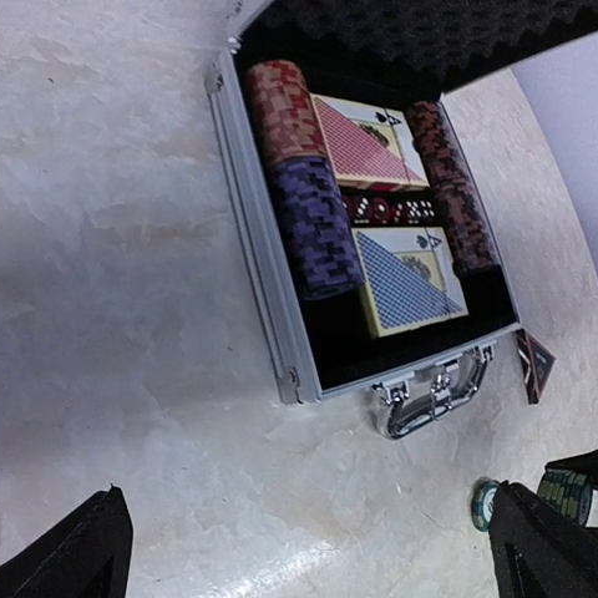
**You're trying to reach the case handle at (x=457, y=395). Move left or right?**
Easy: right.

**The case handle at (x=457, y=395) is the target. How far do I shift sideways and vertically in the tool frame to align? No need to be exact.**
Go 4 in to the right and 4 in down.

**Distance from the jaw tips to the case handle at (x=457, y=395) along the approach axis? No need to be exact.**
Approximately 7 in.

